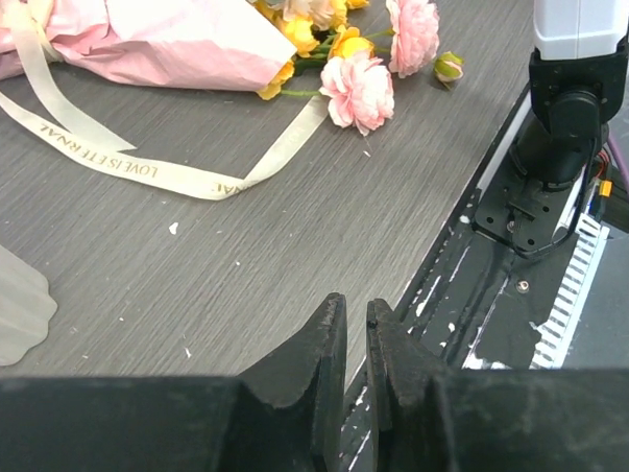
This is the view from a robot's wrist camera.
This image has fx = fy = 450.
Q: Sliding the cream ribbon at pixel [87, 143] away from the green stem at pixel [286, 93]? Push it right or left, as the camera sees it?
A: Left
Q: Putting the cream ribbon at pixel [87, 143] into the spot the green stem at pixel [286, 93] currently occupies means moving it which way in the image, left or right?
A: Right
